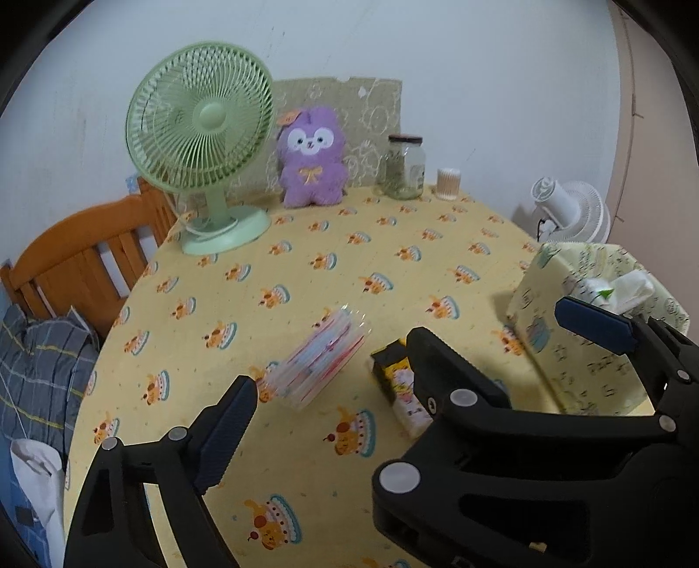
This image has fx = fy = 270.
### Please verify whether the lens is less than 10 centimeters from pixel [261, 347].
no

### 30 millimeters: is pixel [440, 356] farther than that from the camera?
yes

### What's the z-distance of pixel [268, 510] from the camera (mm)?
130 millimeters

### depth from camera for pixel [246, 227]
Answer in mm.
406 millimeters

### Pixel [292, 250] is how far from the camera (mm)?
374 millimeters

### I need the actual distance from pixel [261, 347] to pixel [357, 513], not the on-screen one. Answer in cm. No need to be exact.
17 centimeters

